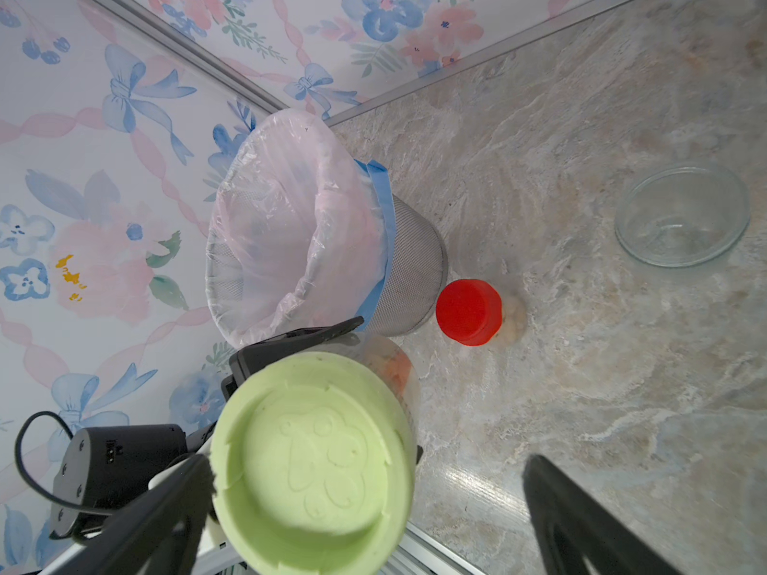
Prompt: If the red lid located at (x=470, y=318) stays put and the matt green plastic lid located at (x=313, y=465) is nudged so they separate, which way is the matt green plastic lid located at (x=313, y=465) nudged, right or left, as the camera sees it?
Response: left

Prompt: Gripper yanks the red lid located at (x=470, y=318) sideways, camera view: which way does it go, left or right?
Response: left

